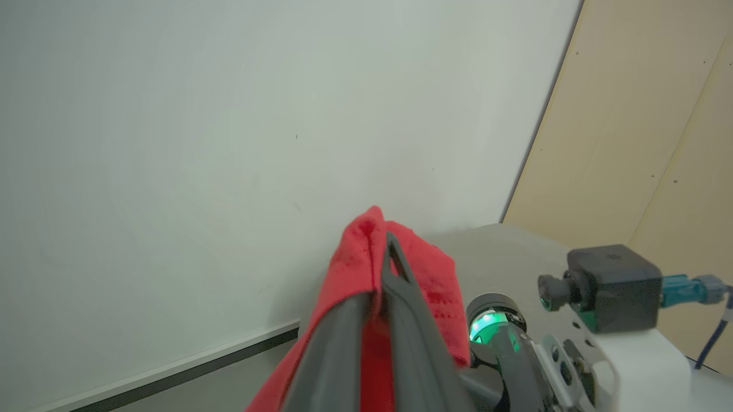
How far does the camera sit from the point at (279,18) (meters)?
It's about 0.511 meters away.
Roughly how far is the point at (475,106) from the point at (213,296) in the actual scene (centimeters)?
Roughly 104.9 centimeters in a straight line.
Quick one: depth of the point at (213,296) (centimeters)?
Around 62.5 centimeters.
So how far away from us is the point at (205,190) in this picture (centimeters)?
The camera is 53.5 centimeters from the point at (205,190).
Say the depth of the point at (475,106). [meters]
That's 1.044 meters.
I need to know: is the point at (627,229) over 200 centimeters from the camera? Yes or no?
No.
